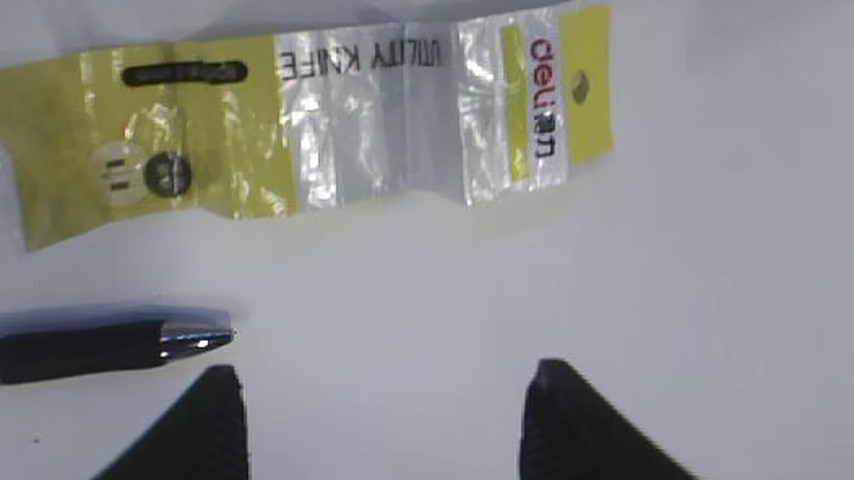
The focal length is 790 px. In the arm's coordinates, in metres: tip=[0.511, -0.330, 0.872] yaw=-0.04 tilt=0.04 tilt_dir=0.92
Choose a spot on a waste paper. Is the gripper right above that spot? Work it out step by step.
Waste paper: at (302, 119)
Going straight down, the gripper lands at: (366, 204)
Offset right in the image: about -0.014 m
Offset up in the image: about 0.024 m
Image right, in the arm's axes = (cos(yaw), sin(yaw)) = (cos(-0.04), sin(-0.04)) = (0.999, -0.040)
Image up, in the arm's axes = (-sin(yaw), cos(yaw)) = (0.040, 0.999)
Move = offset right * image right + offset up * image up = -0.014 * (0.999, -0.040) + 0.024 * (0.040, 0.999) = (-0.013, 0.025) m
Goal = tip + move = (0.511, -0.330) + (-0.013, 0.025) = (0.498, -0.305) m
Distance to move = sqrt((-0.013)^2 + 0.025^2) = 0.028 m
Lined up (within 0.02 m)? 0.028 >= 0.02, so no
